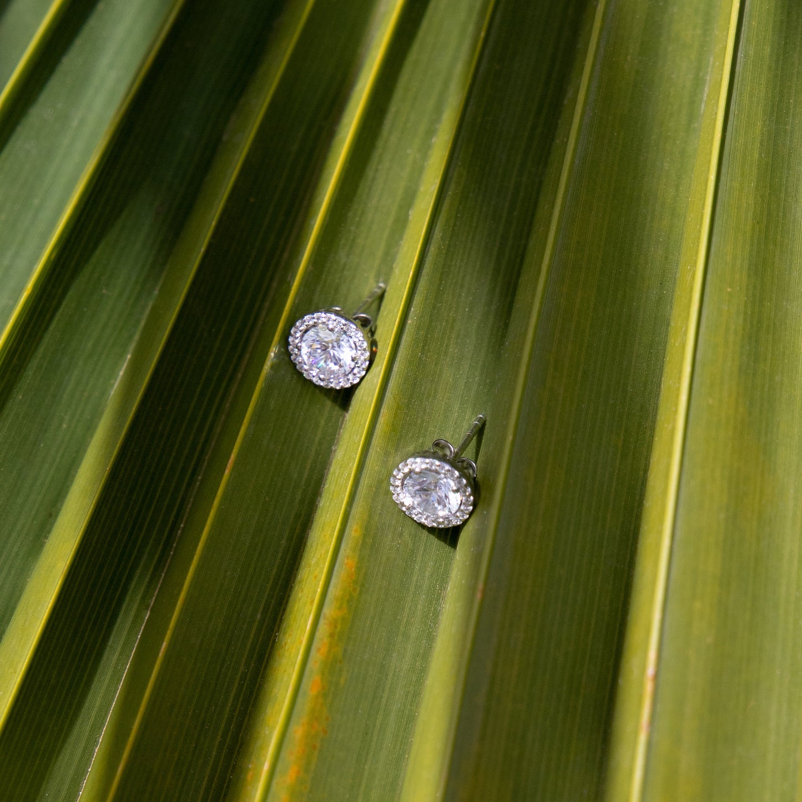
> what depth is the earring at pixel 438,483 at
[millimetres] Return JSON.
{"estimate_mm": 85}
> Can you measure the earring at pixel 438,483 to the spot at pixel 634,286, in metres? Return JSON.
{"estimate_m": 0.026}
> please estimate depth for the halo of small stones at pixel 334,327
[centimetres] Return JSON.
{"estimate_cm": 9.4}
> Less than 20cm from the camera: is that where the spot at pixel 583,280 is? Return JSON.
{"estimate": true}
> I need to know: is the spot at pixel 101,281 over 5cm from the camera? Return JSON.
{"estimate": true}
